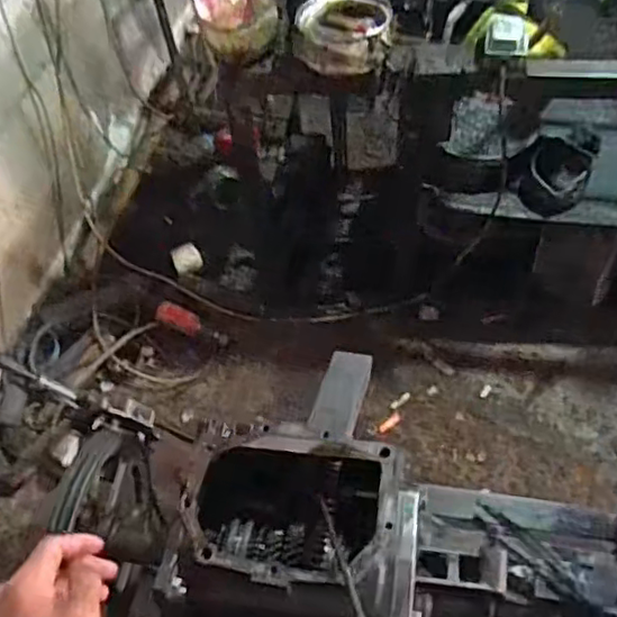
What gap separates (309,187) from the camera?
1.904 m

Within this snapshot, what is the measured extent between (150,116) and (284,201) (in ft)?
2.228

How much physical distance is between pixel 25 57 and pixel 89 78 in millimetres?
256

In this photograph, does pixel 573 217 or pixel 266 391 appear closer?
pixel 573 217

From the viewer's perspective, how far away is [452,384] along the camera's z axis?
1658 mm

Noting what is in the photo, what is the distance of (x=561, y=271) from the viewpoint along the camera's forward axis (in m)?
1.677

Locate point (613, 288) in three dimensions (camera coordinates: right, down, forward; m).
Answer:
(0.739, -0.049, 1.668)

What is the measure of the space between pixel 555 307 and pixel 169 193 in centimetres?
115.0

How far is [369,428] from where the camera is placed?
160.1 centimetres

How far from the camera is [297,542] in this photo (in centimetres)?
68.5

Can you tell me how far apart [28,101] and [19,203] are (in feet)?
0.839

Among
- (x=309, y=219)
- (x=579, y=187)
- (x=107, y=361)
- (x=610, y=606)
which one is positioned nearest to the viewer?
(x=610, y=606)

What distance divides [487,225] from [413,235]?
0.571ft

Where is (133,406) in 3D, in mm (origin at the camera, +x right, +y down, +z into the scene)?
(-386, 215, 1521)

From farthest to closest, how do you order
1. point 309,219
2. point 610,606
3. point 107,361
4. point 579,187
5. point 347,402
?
point 309,219
point 107,361
point 579,187
point 347,402
point 610,606

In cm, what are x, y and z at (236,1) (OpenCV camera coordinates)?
(-14.0, -59.9, 135.8)

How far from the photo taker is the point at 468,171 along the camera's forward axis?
155.5 cm

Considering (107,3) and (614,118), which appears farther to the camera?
(107,3)

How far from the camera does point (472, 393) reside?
64.56 inches

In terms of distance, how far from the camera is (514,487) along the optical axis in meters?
1.483

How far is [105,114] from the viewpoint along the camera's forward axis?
2.091 m

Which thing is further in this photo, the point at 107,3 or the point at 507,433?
the point at 107,3

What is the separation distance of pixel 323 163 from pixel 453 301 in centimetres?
52.3
